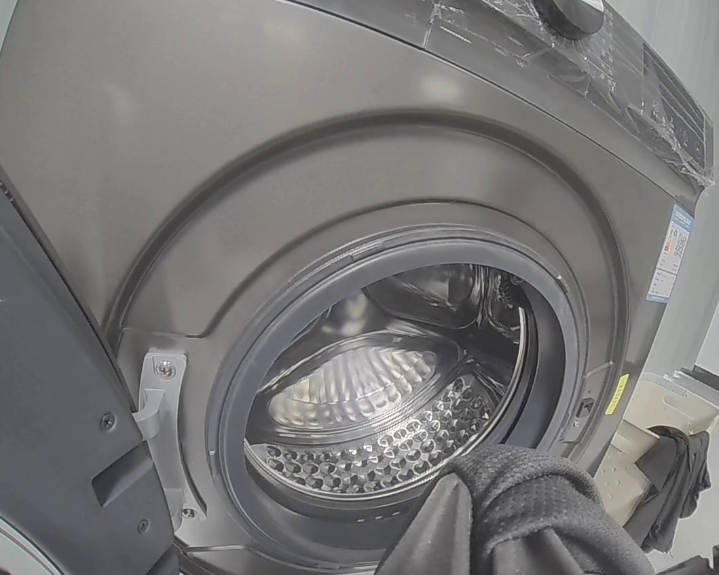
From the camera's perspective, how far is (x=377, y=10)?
158mm

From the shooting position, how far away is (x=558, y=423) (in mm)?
319

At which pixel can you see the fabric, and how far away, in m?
(538, 500), 0.065 m

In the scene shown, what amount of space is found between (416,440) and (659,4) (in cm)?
161.7

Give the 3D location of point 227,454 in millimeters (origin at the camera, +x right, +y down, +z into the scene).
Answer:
(-90, 106, 221)

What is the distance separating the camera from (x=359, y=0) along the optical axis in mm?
155

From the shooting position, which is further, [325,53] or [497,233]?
[497,233]

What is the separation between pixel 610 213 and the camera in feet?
0.808

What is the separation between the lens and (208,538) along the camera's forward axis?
0.242m

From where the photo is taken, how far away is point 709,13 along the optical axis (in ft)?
2.666

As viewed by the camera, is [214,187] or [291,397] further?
[291,397]

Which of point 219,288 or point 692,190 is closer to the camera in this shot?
point 219,288

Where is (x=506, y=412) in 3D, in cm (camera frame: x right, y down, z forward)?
(17.0, 15.3, 38.3)

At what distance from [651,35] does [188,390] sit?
154.2cm

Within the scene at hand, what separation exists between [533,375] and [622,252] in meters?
0.164

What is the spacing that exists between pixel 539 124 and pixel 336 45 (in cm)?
13.9

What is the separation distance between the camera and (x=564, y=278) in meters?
0.266

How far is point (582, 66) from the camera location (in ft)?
0.610
